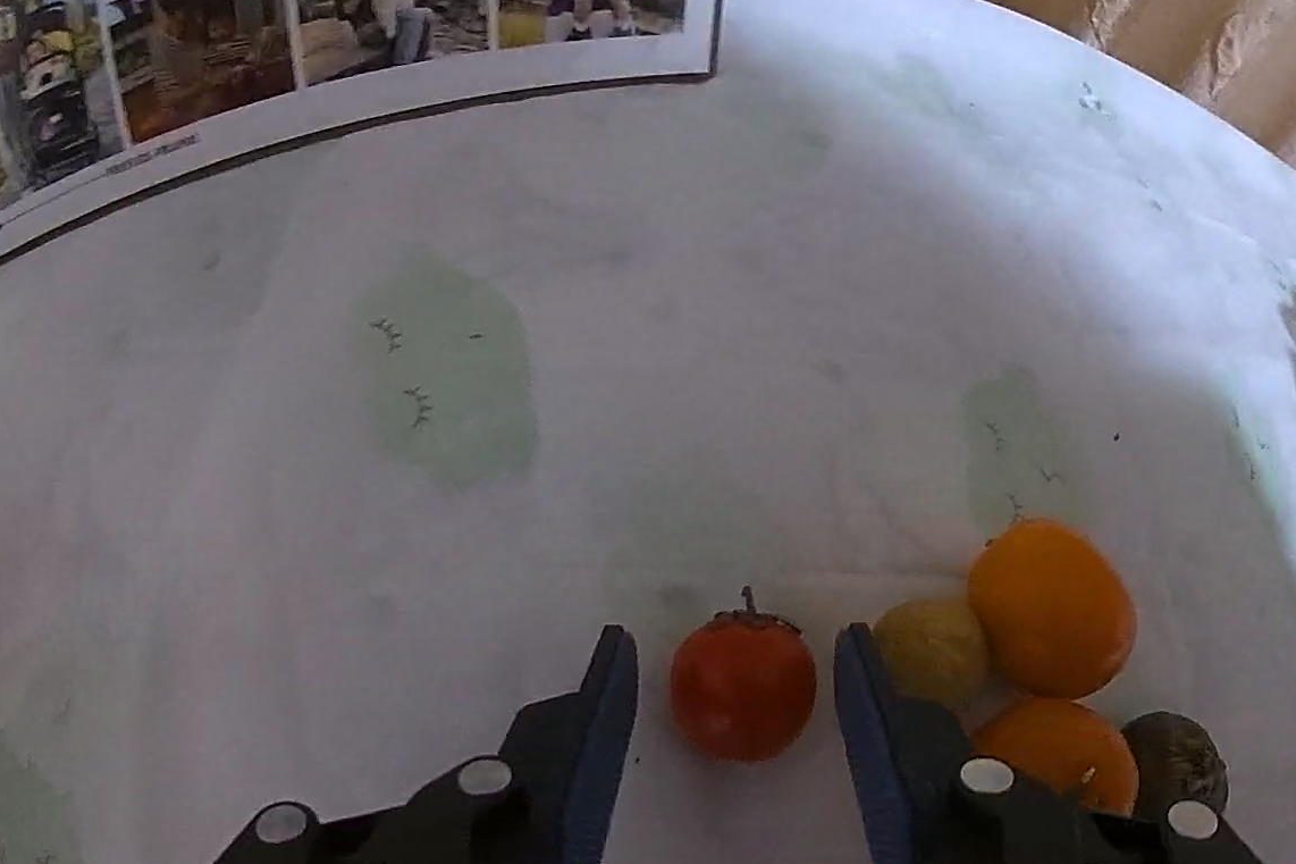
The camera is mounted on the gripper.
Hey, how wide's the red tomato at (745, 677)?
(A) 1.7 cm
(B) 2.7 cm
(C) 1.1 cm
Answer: (B)
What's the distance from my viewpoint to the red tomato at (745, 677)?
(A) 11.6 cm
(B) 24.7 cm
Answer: (A)
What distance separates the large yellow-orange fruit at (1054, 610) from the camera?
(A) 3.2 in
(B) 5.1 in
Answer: (B)
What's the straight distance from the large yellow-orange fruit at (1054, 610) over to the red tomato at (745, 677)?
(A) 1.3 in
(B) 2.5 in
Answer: (B)
